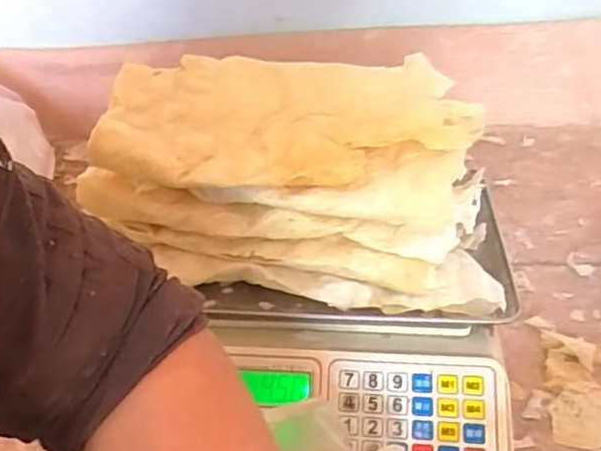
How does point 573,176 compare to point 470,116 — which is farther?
point 573,176

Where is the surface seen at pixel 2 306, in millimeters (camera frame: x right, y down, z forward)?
(-99, 27, 204)

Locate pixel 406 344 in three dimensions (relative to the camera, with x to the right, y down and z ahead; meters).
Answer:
(0.081, 0.093, 0.497)

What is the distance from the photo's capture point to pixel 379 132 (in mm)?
503

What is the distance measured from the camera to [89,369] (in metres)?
0.243

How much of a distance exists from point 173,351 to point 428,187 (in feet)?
0.894

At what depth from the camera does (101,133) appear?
469 millimetres

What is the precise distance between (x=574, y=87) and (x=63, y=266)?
0.819 m

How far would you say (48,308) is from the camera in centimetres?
22.0

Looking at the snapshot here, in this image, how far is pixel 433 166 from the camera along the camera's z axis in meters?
0.486

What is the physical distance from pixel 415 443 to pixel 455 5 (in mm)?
700

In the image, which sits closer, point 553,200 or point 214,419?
point 214,419

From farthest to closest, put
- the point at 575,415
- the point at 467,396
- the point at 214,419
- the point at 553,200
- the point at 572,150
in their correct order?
the point at 572,150 > the point at 553,200 > the point at 575,415 > the point at 467,396 > the point at 214,419

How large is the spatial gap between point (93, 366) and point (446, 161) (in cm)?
32.2

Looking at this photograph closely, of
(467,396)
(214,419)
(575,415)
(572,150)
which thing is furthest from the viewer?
(572,150)

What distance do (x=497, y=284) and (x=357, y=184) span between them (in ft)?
0.442

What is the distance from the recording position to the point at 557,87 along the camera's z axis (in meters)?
0.886

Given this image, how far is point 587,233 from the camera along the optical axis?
732mm

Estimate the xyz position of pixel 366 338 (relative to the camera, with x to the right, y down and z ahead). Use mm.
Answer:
(51, 90, 503)

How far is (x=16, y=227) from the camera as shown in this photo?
0.211m

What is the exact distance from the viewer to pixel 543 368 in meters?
0.571

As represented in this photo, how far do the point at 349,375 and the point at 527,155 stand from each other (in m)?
0.528
